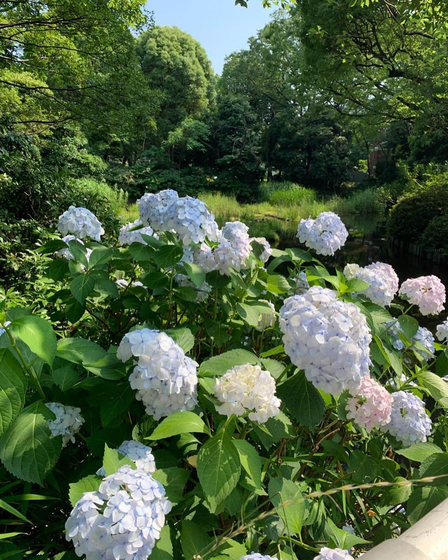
estimated 3D distance, the serrated leaf at [218, 468] to the pink hydrangea flower at [369, 405] = 35.2 centimetres.
sensor-to-pink hydrangea flower at [369, 405] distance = 102.4 centimetres.
the point at [333, 341] z distance from camera = 93.0 centimetres.
d(the point at [243, 386], the point at [333, 341]) = 19.3 centimetres.
the serrated leaf at [218, 468] camera range = 90.1 centimetres.
depth to the point at [311, 318] = 94.5 centimetres.
distance from camera to the point at [346, 357] = 92.8 centimetres.
the point at [243, 386] range from camera = 92.3 centimetres.
